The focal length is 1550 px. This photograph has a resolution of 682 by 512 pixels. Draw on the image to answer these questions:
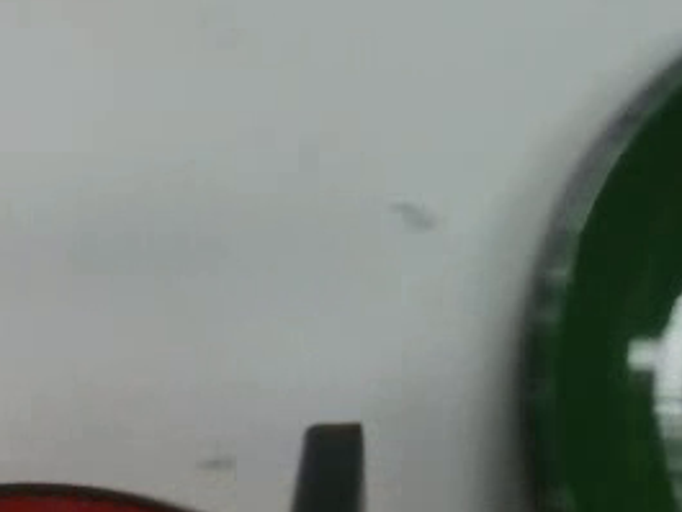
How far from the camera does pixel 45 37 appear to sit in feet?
1.492

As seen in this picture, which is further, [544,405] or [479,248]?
[479,248]

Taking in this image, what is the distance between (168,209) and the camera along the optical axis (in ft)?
1.376

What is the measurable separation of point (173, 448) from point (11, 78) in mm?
128

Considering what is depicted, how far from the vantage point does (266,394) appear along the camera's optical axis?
0.389 meters

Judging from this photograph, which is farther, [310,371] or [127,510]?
[310,371]

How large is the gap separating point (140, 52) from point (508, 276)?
13.0 centimetres

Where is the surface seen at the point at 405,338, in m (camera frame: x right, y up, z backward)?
(0.016, -0.021, -0.388)

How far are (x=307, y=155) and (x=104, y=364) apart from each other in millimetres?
76

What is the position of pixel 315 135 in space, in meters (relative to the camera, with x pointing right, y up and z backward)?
(-0.007, 0.033, -0.422)

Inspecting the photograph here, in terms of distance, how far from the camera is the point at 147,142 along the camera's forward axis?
0.431 metres

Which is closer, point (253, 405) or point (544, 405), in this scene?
point (544, 405)

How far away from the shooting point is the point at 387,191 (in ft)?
1.341

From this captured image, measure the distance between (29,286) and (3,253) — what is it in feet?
0.044

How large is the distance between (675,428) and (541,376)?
0.038 m

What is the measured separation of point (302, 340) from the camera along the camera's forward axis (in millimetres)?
394

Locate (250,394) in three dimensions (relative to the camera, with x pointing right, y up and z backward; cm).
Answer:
(-2.2, -3.4, -38.9)

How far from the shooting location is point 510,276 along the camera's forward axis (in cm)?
39.0

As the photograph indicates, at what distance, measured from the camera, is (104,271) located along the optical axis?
1.360 feet

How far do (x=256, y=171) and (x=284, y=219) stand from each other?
18 mm

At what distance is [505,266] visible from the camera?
0.392 m
